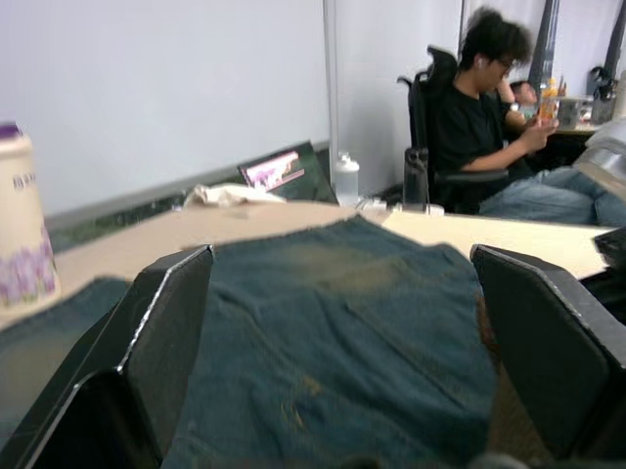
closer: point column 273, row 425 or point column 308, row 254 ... point column 273, row 425
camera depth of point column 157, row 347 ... 0.068 m
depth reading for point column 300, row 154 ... 1.114 m
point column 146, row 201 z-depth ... 0.781 m
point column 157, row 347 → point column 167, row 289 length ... 0.011 m
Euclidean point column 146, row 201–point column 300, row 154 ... 0.479 m
